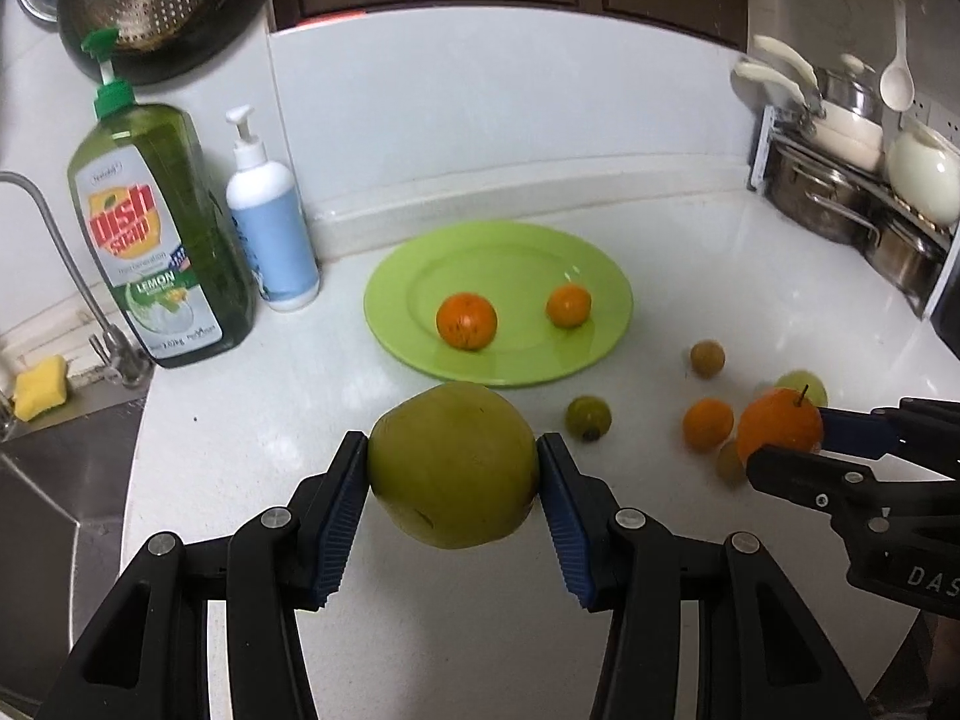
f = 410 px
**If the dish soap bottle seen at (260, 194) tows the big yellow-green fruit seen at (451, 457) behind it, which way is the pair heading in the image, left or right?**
left

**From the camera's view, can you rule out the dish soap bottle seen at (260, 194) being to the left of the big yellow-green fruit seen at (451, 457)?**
no

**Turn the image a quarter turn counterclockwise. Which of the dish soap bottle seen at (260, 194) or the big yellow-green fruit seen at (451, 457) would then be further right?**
the big yellow-green fruit

